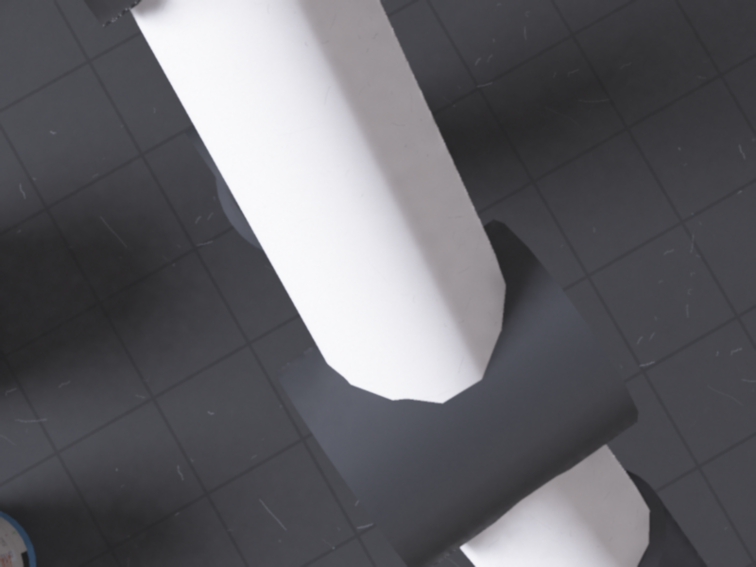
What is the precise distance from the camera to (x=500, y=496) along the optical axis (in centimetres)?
40.6

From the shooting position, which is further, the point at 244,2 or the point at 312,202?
the point at 312,202

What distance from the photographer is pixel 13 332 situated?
833mm

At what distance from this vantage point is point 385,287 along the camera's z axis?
0.374 m

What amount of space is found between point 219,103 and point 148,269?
49.5 cm

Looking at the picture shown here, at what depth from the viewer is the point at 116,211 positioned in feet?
2.746

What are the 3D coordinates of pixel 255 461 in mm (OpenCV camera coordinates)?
(-61, 89, 829)

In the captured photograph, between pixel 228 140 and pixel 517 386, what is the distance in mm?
94

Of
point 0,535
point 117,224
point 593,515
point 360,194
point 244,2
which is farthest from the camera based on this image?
point 117,224

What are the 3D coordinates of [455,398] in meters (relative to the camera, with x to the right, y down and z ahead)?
(0.018, 0.027, 0.395)

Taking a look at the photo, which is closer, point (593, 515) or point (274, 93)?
point (274, 93)

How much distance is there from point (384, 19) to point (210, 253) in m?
0.488

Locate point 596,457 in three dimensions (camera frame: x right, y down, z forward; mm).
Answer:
(57, 46, 435)

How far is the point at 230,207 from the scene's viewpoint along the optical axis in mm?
802

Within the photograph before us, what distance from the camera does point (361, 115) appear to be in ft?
1.156

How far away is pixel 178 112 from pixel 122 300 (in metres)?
0.099

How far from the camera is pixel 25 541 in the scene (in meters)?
0.816

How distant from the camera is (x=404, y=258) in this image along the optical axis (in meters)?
0.372

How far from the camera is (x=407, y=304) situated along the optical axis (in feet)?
1.240

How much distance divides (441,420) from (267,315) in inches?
17.53

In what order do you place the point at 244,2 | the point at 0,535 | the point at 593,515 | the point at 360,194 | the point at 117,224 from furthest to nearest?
the point at 117,224 > the point at 0,535 > the point at 593,515 > the point at 360,194 > the point at 244,2

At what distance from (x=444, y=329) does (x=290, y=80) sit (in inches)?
2.96
